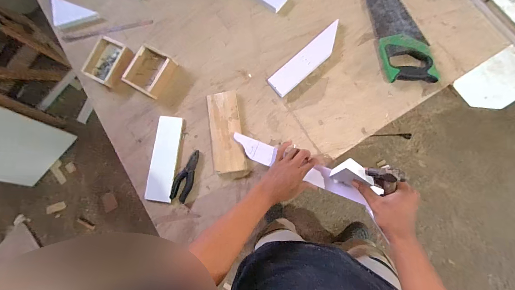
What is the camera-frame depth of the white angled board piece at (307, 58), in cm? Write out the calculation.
Edge pixels: (268, 83), (338, 21)
Real size across the view ≈ 25.9 cm
Size in the image = sqrt((338 - 268)^2 + (83 - 21)^2) = 94 px
Focal length ≈ 240 px
Depth = focal length * real size / size in the image = 240 * 25.9 / 94 = 66.1 cm
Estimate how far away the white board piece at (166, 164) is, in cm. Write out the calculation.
Edge pixels: (170, 116), (156, 201)
Real size across the view ≈ 24.5 cm
Size in the image = sqrt((170 - 156)^2 + (201 - 116)^2) = 86 px
Depth = focal length * real size / size in the image = 240 * 24.5 / 86 = 68.4 cm
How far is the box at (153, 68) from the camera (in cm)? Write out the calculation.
Edge pixels: (161, 52), (138, 90)
Real size across the view ≈ 13.0 cm
Size in the image = sqrt((161 - 138)^2 + (90 - 52)^2) = 44 px
Depth = focal length * real size / size in the image = 240 * 13.0 / 44 = 70.9 cm
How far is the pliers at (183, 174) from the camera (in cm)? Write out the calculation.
Edge pixels: (197, 149), (179, 200)
Real size across the view ≈ 15.0 cm
Size in the image = sqrt((197 - 179)^2 + (200 - 149)^2) = 54 px
Depth = focal length * real size / size in the image = 240 * 15.0 / 54 = 66.7 cm
